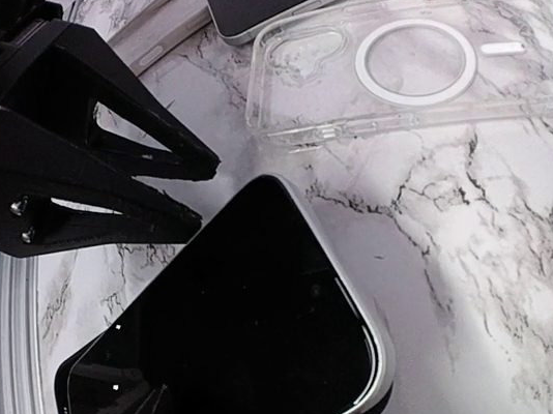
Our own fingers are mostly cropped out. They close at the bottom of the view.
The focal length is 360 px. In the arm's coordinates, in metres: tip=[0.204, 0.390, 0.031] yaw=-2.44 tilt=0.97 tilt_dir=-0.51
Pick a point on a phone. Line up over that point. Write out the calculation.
Phone: pixel (264, 347)
Going straight down, the gripper lands at: (245, 406)
Gap right in the image ≈ 0.006 m
Gap up in the image ≈ 0.017 m
Image right, in the arm's axes = (cos(yaw), sin(yaw)) = (cos(-2.44), sin(-2.44)) = (-0.764, -0.645)
Image up, in the arm's axes = (-sin(yaw), cos(yaw)) = (0.645, -0.764)
Move = gap right * image right + gap up * image up = 0.006 * (-0.764, -0.645) + 0.017 * (0.645, -0.764) = (0.006, -0.017) m
Goal = tip + move = (0.204, 0.390) + (0.006, -0.017) = (0.210, 0.373) m
Distance to move = sqrt(0.006^2 + (-0.017)^2) = 0.018 m
Lined up to begin with (within 0.02 m)? 0.018 < 0.02, so yes
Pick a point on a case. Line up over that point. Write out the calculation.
Case: pixel (420, 59)
Going straight down, the gripper lands at: (245, 406)
Gap right in the image ≈ 0.079 m
Gap up in the image ≈ 0.127 m
Image right, in the arm's axes = (cos(yaw), sin(yaw)) = (cos(-2.44), sin(-2.44)) = (-0.764, -0.645)
Image up, in the arm's axes = (-sin(yaw), cos(yaw)) = (0.645, -0.764)
Move = gap right * image right + gap up * image up = 0.079 * (-0.764, -0.645) + 0.127 * (0.645, -0.764) = (0.022, -0.148) m
Goal = tip + move = (0.204, 0.390) + (0.022, -0.148) = (0.226, 0.242) m
Distance to move = sqrt(0.022^2 + (-0.148)^2) = 0.150 m
Lined up to begin with (within 0.02 m)? 0.150 >= 0.02, so no
